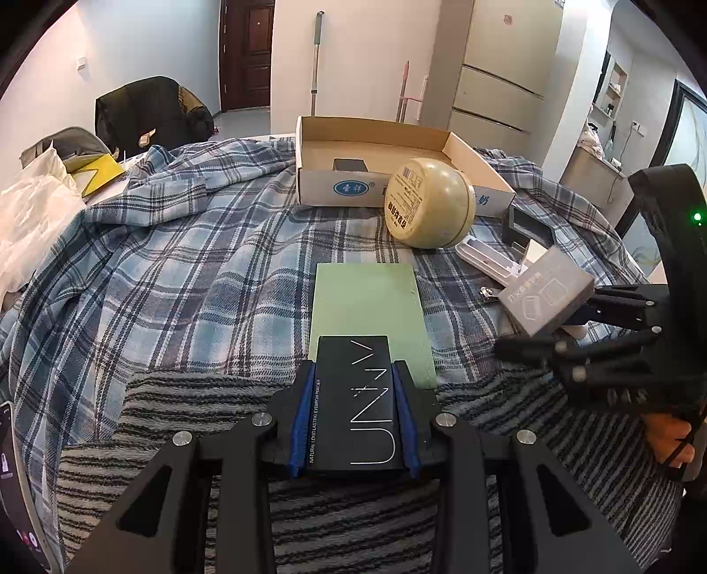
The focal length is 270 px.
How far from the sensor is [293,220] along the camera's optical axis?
22.3 centimetres

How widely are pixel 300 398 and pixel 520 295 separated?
15.7cm

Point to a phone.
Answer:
(13, 486)

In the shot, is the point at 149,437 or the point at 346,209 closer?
the point at 149,437

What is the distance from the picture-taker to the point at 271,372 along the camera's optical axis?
140mm

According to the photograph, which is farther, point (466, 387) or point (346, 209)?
point (346, 209)

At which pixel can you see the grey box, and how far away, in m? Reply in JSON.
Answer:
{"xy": [546, 293], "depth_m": 0.146}

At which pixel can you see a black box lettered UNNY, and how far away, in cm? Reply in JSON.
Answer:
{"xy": [354, 397], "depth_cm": 10.3}

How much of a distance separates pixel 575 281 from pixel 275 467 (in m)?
0.190

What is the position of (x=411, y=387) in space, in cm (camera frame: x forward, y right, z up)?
(9.7, 2.2, -3.4)

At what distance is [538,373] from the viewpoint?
0.451 ft

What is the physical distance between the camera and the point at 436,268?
21.2cm

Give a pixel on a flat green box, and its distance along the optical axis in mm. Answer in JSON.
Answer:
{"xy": [369, 309], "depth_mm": 170}

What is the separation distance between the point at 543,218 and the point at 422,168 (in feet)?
0.906

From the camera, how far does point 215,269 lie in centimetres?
18.7

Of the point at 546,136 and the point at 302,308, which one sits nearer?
the point at 302,308

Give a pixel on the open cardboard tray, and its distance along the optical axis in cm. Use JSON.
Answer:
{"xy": [309, 185], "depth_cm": 22.3}

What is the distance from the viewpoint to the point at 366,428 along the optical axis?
3.58 inches

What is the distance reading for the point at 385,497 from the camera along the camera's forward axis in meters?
0.082

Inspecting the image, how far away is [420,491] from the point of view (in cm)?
8.3

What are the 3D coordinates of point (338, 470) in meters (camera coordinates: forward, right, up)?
(0.079, -0.005, -0.058)

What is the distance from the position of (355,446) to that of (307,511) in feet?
0.112

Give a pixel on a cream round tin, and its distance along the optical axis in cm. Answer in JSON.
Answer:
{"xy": [429, 203], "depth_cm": 17.1}
